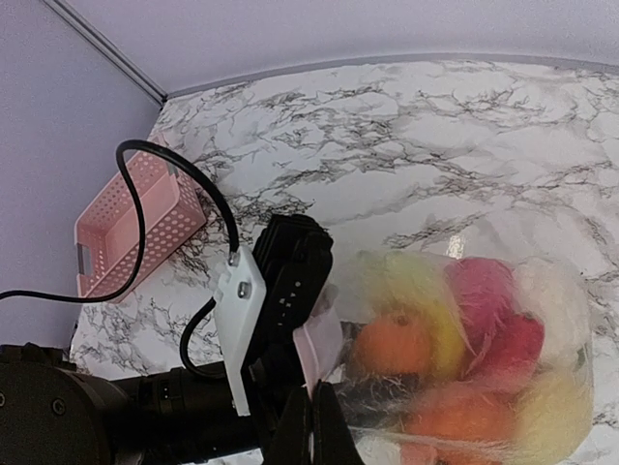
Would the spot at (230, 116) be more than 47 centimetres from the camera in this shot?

Yes

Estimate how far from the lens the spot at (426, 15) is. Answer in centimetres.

Somewhere near 43 centimetres.

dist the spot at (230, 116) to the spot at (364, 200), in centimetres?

It's about 35 centimetres.

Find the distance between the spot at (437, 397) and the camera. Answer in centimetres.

It's roughly 18 centimetres from the lens.

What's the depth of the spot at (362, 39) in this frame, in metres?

It's roughly 0.52 metres from the lens.

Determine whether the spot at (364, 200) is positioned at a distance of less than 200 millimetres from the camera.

No

